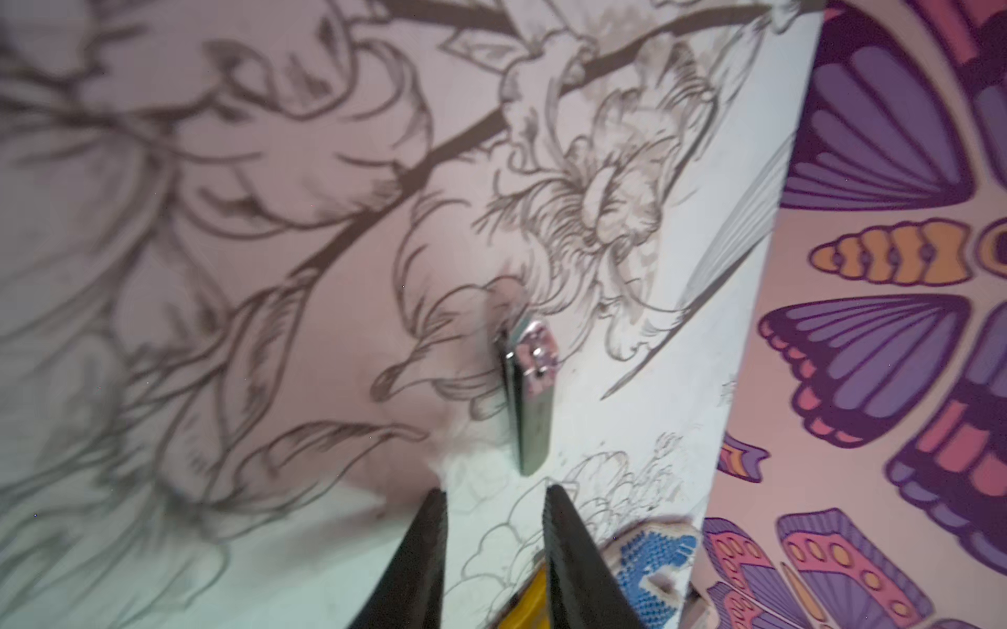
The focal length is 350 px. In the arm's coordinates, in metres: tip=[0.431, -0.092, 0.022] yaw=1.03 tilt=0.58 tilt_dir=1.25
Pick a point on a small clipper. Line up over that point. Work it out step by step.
Small clipper: pixel (529, 350)
Going straight down, the gripper lands at: (480, 483)
Gap right in the picture ~ 0.011 m
Gap up in the picture ~ 0.040 m
Picture right, in the arm's axes = (cos(yaw), sin(yaw)) = (cos(1.03), sin(1.03)) = (0.515, 0.857)
Picture up, in the arm's axes = (-sin(yaw), cos(yaw)) = (-0.857, 0.515)
Move = gap right * picture right + gap up * picture up = 0.011 * (0.515, 0.857) + 0.040 * (-0.857, 0.515) = (-0.029, 0.030) m
New position = tip + move = (0.431, -0.092) + (-0.029, 0.030) = (0.402, -0.062) m
Length of the move = sqrt((-0.029)**2 + 0.030**2) = 0.042 m
Lined up before the move (within 0.02 m)? 0.042 >= 0.02, so no
